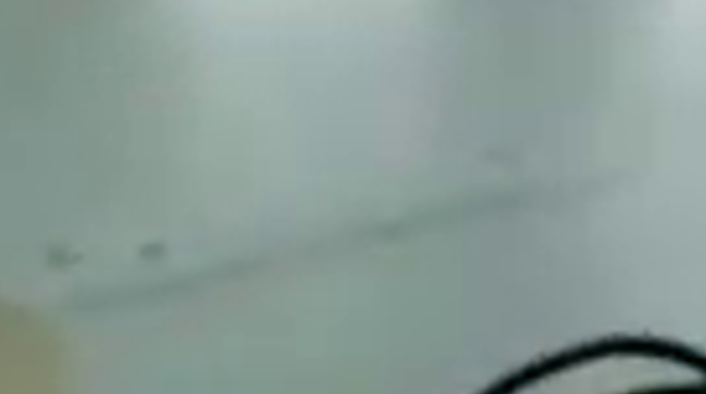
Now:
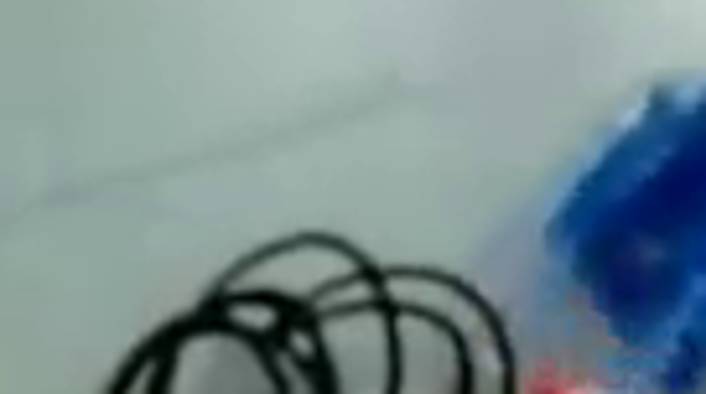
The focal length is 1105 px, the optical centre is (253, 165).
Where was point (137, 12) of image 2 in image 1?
[189, 86]
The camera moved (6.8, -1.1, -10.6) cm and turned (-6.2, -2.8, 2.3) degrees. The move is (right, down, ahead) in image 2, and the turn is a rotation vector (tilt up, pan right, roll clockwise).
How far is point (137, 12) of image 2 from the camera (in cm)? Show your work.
In image 1: (189, 86)
Lens distortion: small
With the camera's turn undone = (189, 86) rotated by (6.2, 2.8, -2.3) degrees = (237, -34)
Disparity in x = 237 − 137 = 100 px
Pixels from centre = 237 − 253 = -16 px
Depth = (focal length × move right − pixels from centre × move ahead) ÷ disparity = (1105 × 6.8 − (-16) × (-10.6)) ÷ 100 = (7514 − 169.6) ÷ 100 = 7344.4 ÷ 100 = 73.4 cm
